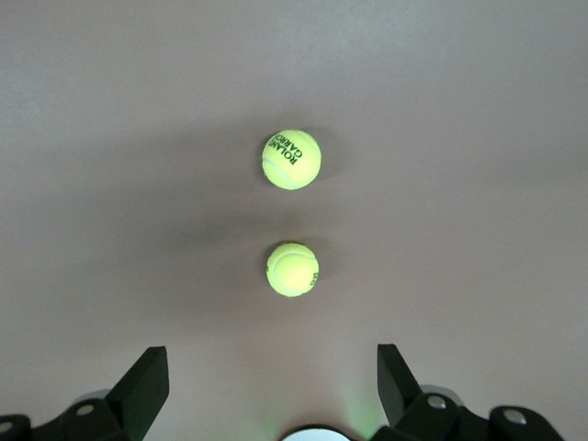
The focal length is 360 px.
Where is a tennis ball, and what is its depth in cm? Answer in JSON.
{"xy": [290, 158], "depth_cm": 37.9}
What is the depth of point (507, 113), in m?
0.424
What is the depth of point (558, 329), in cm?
54.7
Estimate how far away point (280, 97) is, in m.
0.412
